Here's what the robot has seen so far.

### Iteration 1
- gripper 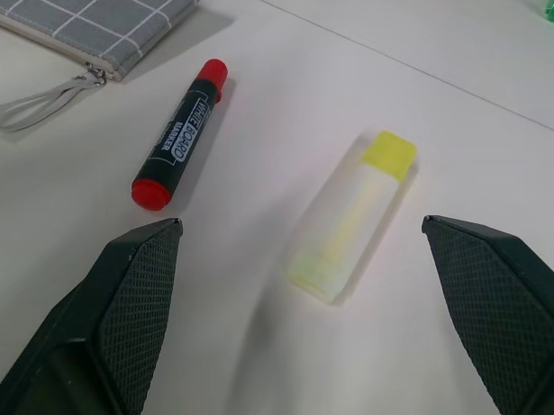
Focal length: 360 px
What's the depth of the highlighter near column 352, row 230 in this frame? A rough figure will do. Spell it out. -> Seventeen centimetres.
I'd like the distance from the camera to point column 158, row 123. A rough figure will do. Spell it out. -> Twenty centimetres.
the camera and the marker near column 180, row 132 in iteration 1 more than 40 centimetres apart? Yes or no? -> No.
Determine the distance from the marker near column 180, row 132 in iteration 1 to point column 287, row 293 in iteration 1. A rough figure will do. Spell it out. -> Nine centimetres.

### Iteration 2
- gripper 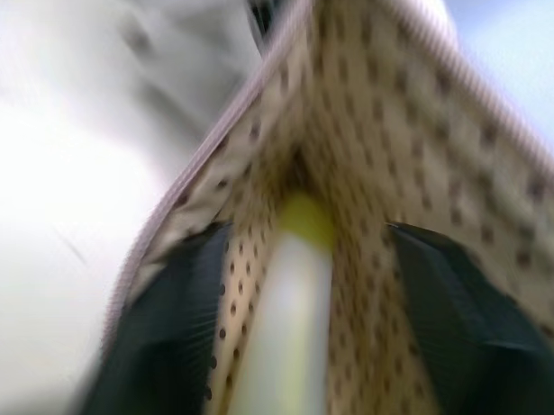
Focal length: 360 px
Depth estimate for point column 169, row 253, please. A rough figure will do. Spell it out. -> Eight centimetres.
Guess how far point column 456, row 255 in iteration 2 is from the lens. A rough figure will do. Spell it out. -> Eight centimetres.
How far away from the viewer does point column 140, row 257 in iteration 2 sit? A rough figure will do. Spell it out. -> Eight centimetres.

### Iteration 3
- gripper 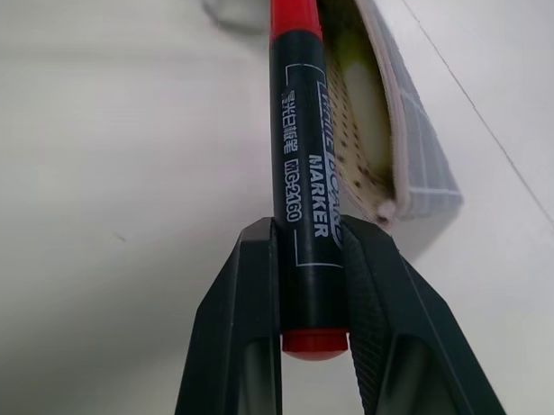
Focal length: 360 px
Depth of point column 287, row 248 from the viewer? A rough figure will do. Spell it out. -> Nine centimetres.
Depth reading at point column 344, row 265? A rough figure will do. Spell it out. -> Nine centimetres.
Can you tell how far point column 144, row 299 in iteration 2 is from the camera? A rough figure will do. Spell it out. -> Seven centimetres.
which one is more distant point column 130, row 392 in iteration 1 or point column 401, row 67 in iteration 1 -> Point column 401, row 67 in iteration 1.
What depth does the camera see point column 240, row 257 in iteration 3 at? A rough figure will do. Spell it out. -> Seven centimetres.
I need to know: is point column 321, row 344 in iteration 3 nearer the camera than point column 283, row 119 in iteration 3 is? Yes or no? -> Yes.
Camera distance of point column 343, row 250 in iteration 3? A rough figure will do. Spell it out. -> Nine centimetres.
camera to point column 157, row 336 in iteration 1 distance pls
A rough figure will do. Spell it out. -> Eight centimetres.
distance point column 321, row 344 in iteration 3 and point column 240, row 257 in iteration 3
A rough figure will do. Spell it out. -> Three centimetres.
